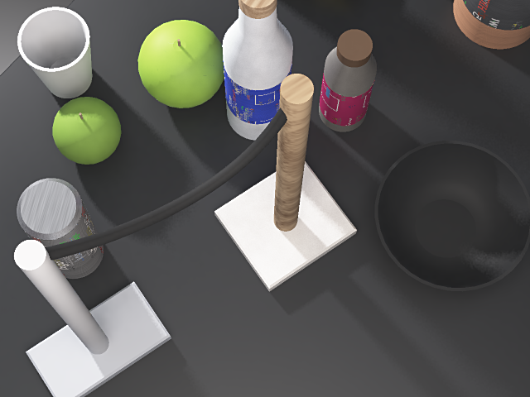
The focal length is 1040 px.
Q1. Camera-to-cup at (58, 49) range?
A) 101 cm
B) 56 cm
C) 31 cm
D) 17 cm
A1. A) 101 cm

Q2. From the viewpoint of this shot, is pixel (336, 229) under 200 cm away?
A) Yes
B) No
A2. A) Yes

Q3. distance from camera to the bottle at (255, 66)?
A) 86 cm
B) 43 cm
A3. A) 86 cm

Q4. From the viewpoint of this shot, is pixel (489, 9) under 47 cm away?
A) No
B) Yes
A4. A) No

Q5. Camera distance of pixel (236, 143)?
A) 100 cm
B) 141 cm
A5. A) 100 cm

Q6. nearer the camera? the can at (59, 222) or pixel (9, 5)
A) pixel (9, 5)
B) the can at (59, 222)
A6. B) the can at (59, 222)

